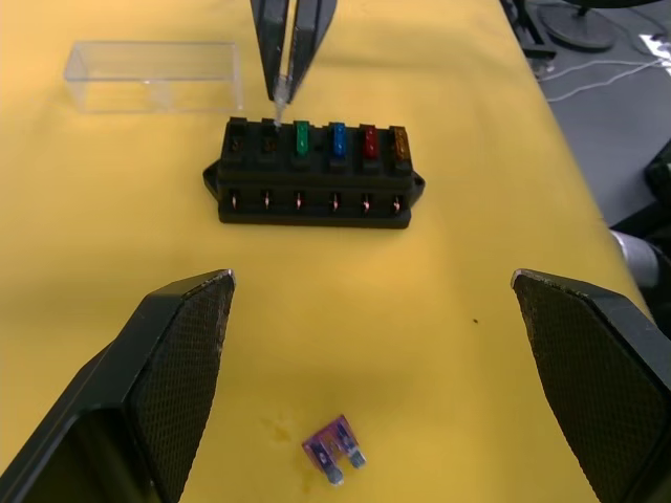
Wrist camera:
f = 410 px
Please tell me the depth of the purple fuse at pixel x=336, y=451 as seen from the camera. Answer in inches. 5.6 in
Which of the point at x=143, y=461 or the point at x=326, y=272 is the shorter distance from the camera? The point at x=143, y=461
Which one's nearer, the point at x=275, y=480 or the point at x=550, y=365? The point at x=550, y=365
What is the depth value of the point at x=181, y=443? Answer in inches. 2.7 in
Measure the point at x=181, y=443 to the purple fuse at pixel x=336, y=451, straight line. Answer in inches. 3.4 in
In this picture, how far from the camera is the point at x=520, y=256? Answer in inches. 7.8 in
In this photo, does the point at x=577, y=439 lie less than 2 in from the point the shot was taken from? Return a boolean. False
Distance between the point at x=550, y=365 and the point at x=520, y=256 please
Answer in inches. 4.9 in
